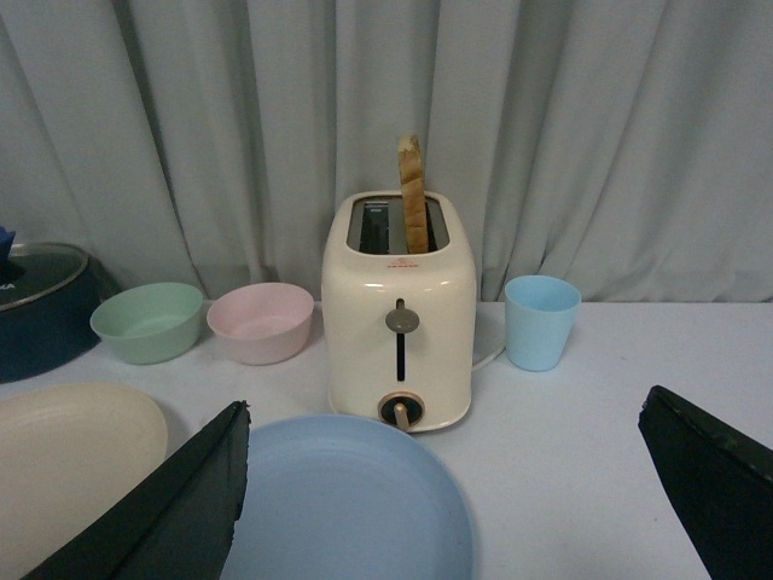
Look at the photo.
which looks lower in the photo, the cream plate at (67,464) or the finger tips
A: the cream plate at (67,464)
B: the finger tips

A

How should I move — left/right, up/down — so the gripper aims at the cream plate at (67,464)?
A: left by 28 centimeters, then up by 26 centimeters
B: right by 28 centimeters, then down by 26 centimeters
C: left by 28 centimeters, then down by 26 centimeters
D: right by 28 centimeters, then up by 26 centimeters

C

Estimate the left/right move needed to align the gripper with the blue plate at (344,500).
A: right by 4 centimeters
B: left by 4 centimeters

B

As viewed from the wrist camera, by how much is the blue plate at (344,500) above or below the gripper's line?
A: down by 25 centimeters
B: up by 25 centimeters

A

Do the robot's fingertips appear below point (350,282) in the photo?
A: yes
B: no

A

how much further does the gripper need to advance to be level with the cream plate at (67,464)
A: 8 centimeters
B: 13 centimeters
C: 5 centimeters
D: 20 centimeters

D

